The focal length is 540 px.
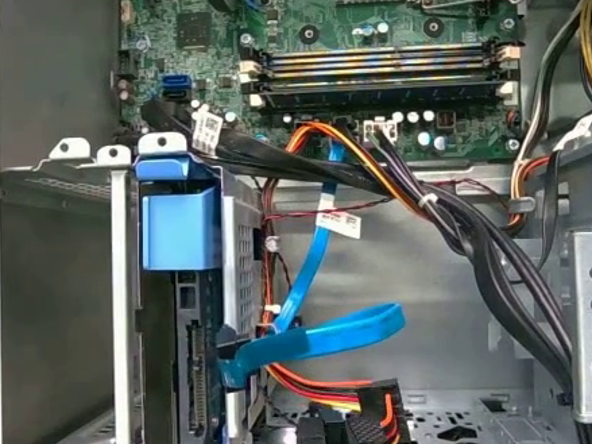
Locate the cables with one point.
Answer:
(318, 338)

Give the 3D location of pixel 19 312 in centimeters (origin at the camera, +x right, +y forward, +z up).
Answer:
(-11.5, 22.1, -3.8)

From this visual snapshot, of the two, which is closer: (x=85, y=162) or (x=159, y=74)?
(x=85, y=162)

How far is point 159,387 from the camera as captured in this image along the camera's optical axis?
0.189 meters

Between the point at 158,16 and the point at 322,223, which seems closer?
the point at 322,223

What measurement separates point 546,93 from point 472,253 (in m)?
0.129

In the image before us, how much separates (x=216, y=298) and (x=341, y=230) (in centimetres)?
9.8

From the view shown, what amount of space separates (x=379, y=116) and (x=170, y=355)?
179 millimetres

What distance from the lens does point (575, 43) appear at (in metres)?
0.316

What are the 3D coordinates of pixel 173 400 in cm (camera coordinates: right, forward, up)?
(-4.3, 18.8, -6.3)

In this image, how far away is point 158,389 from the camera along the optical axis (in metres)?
0.189

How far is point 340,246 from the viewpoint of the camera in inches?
13.30

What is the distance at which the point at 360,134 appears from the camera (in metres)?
0.312

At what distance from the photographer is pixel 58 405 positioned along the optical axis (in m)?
0.245

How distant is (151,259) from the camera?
18.6cm

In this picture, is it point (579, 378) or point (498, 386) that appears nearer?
point (579, 378)

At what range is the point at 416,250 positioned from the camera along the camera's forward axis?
33.3cm

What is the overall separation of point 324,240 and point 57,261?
0.131 metres
